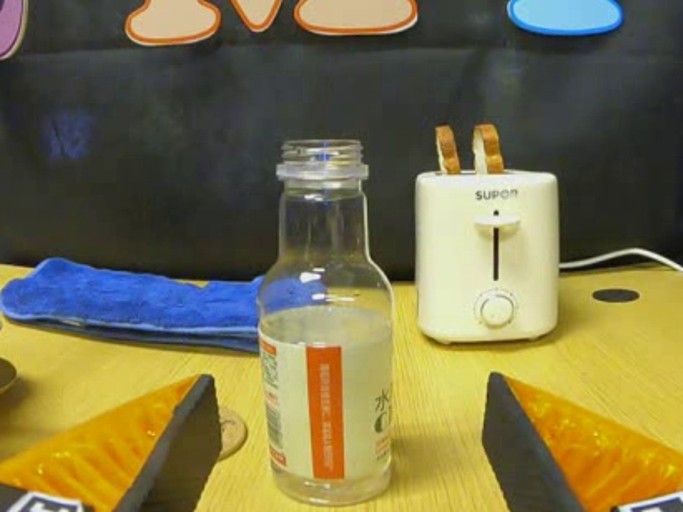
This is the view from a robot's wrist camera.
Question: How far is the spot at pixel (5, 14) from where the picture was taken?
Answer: around 59.9 cm

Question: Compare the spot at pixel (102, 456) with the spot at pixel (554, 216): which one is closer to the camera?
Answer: the spot at pixel (102, 456)

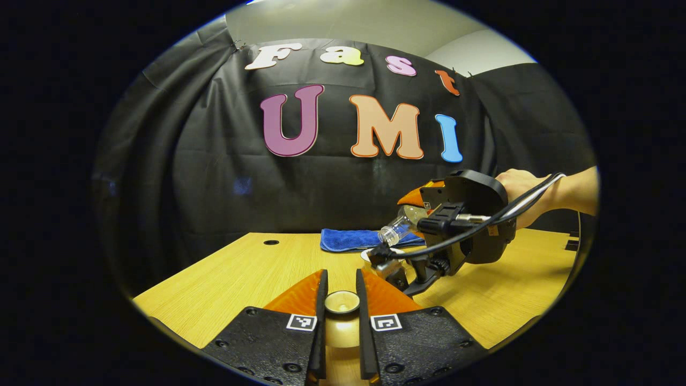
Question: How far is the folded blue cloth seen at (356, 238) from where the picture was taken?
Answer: around 46.2 cm

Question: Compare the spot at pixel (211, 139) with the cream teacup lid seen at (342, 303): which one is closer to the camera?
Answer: the cream teacup lid seen at (342, 303)

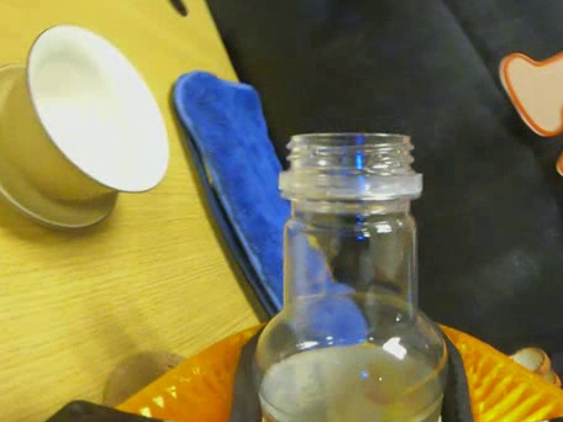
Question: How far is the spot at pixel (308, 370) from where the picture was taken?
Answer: around 10.7 cm

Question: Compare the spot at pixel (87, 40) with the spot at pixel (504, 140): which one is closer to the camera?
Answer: the spot at pixel (87, 40)

